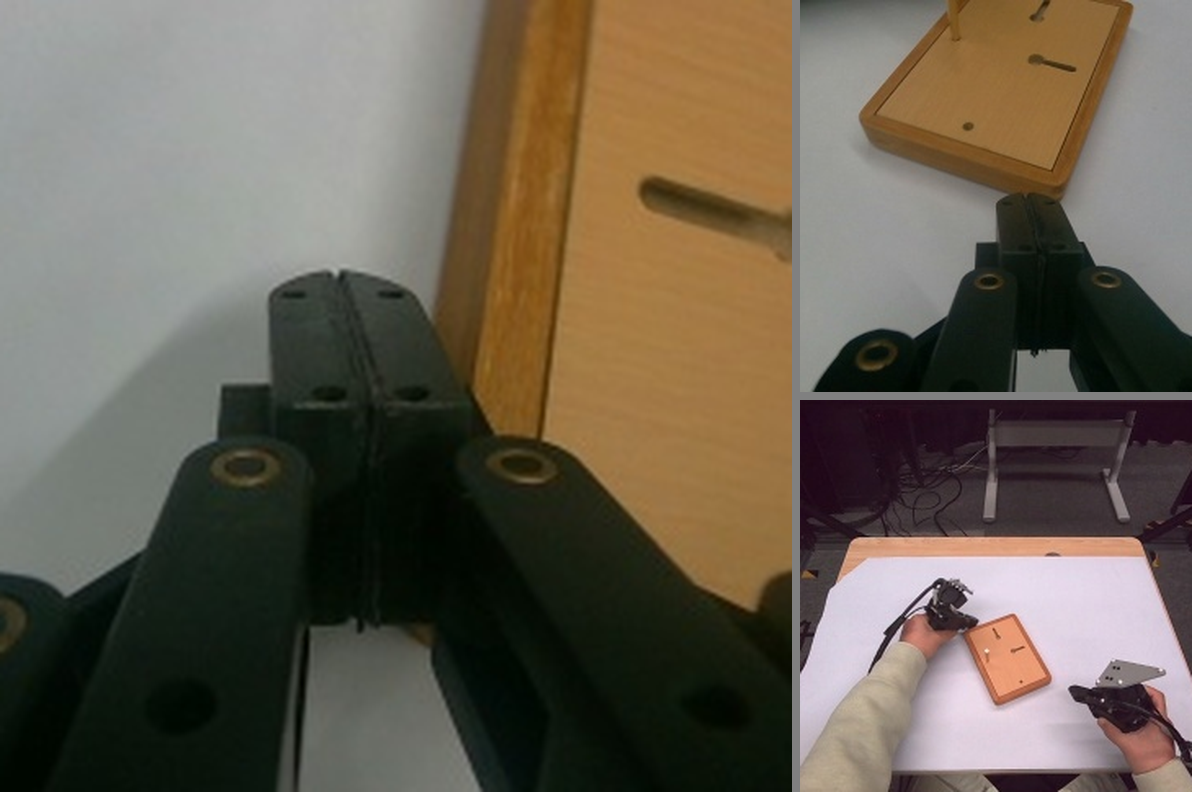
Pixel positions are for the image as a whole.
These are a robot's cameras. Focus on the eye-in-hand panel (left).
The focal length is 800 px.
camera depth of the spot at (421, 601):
9 centimetres
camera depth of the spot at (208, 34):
14 centimetres
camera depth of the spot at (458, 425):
8 centimetres
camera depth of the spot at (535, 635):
6 centimetres
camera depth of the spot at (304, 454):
8 centimetres
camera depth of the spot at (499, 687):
7 centimetres
